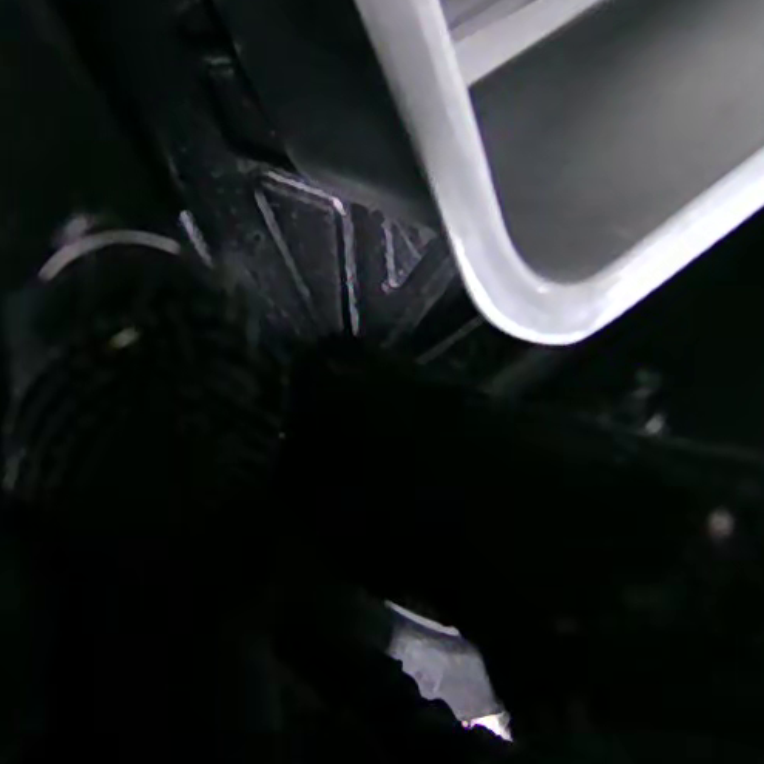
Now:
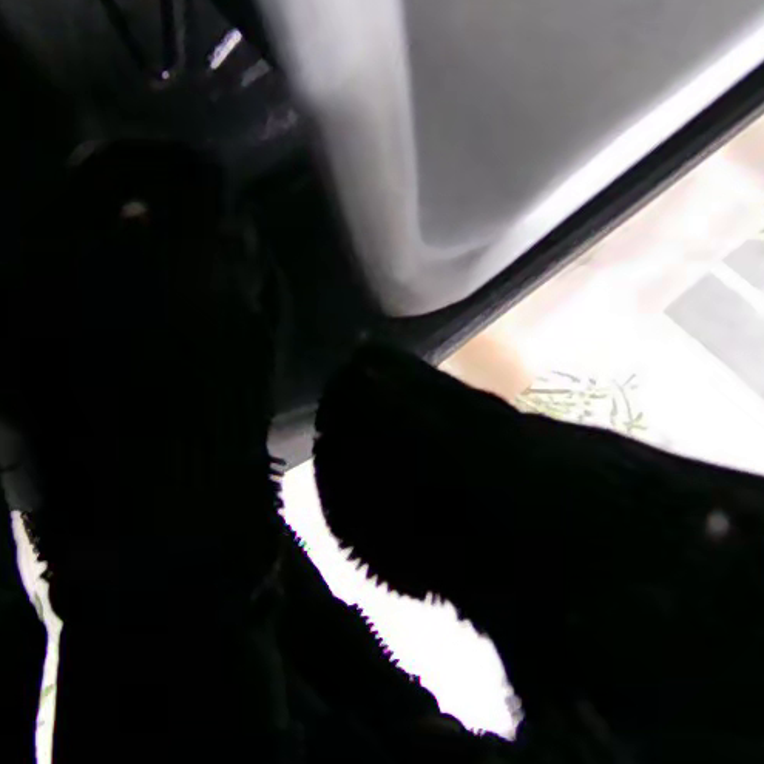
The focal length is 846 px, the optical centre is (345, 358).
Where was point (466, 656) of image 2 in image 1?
hidden
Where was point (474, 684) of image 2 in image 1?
hidden
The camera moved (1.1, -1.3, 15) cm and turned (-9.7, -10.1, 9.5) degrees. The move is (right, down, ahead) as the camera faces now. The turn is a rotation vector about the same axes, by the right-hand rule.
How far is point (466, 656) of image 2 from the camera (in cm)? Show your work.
Match in image 1: hidden, so can't triangulate
Estimated depth ≈ 43.2 cm
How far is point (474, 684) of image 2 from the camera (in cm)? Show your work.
Match in image 1: hidden, so can't triangulate
Estimated depth ≈ 42.7 cm
